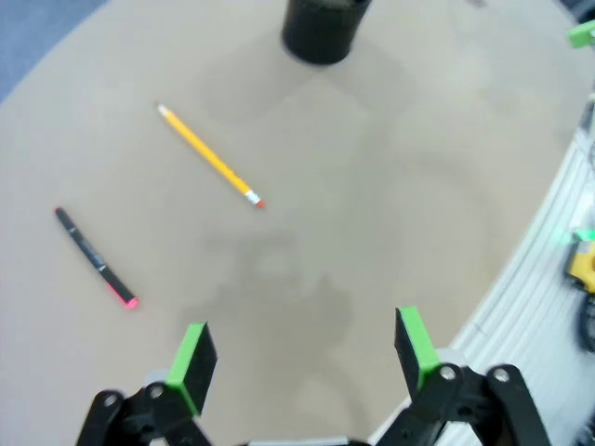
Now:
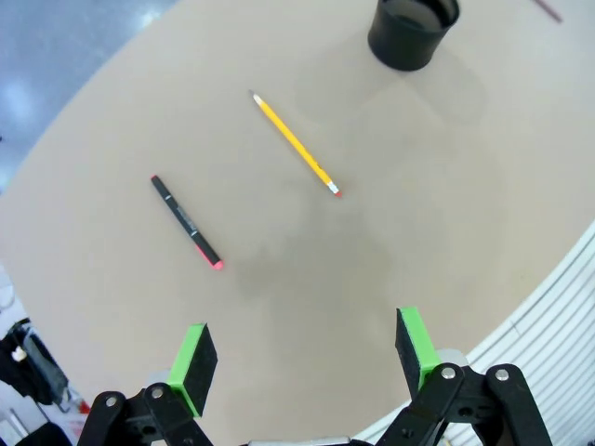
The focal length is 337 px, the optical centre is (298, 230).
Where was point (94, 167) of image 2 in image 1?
out of view
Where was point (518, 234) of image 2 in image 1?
[470, 225]
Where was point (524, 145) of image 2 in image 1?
[461, 130]
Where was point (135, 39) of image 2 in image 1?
[40, 62]
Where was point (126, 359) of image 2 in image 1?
[52, 422]
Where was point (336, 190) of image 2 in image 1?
[257, 200]
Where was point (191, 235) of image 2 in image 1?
[99, 271]
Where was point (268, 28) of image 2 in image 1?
[174, 36]
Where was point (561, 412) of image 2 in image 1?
[546, 406]
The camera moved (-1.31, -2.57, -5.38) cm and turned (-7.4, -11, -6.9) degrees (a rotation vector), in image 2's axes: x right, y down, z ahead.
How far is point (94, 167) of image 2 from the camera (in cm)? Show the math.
Match in image 1: out of view, so can't triangulate
Depth ≈ 38.7 cm
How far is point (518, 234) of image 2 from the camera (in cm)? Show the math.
Match in image 1: (470, 225)
Lens distortion: too large to triangulate
Depth ≈ 35.1 cm
